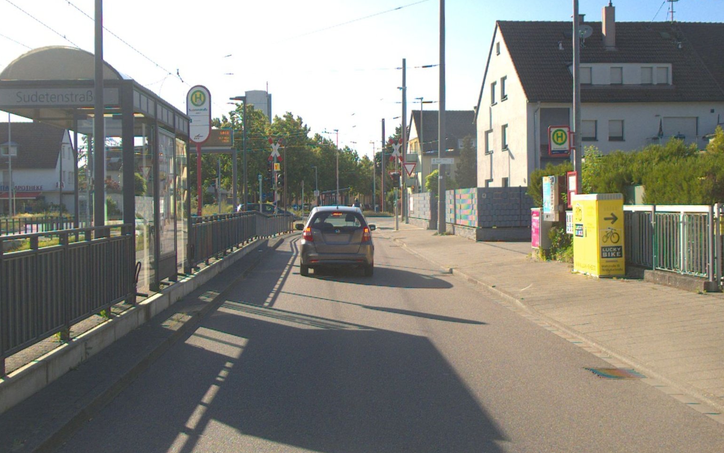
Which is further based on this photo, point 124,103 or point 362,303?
point 362,303

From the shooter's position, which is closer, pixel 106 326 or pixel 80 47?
pixel 106 326

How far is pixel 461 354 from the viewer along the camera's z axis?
8.16 metres

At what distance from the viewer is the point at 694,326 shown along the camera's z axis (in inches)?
363

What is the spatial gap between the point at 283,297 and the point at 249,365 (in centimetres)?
564

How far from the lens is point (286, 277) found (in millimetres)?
16641

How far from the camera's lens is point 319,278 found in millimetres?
16280

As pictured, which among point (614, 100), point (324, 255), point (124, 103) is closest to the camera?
point (124, 103)

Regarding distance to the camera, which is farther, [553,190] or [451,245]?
[451,245]

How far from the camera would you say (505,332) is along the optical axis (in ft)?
31.8

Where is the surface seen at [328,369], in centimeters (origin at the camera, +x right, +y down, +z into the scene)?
(-32, 130, 732)

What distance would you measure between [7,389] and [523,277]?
454 inches

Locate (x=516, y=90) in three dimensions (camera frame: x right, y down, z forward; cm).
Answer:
(861, -721, 4252)

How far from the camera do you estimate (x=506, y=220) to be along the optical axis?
28.7 metres

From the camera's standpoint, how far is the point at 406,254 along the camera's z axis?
24.8m

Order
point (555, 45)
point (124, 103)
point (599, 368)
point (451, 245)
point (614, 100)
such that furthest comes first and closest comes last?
point (555, 45), point (614, 100), point (451, 245), point (124, 103), point (599, 368)

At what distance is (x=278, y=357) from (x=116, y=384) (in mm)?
2047

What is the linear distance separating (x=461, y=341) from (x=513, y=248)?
1515 centimetres

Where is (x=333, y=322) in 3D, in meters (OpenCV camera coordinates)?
(-0.38, 1.22, 10.23)

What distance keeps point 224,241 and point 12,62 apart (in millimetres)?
9010

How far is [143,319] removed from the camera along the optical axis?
926 cm

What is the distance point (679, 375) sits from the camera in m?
7.14

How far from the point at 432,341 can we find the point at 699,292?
495 cm
